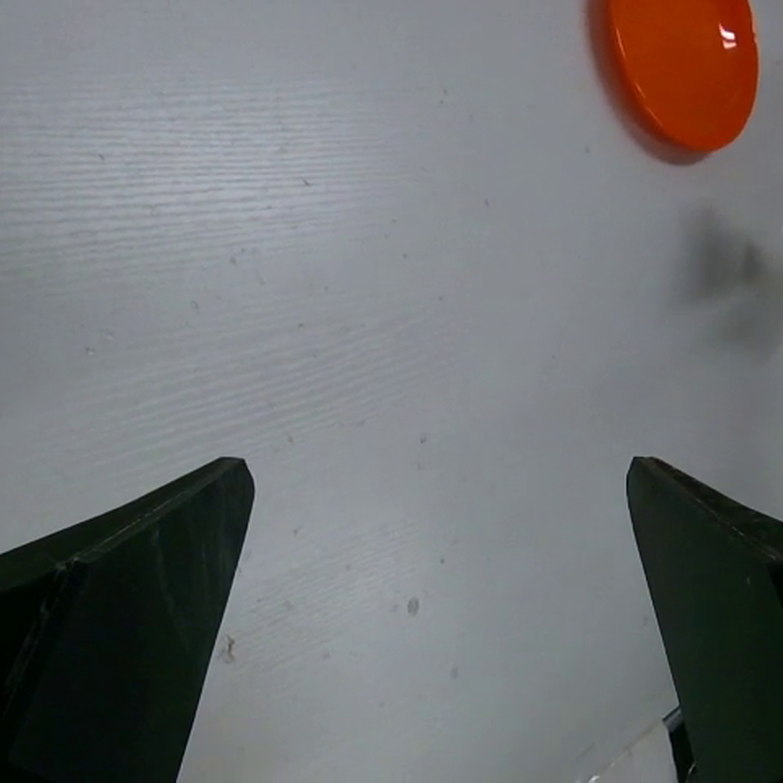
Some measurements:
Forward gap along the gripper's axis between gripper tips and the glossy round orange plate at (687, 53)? 36.7 centimeters
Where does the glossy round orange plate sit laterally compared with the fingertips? Right: 15.9 centimeters
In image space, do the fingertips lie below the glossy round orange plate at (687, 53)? Yes
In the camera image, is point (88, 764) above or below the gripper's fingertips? Below
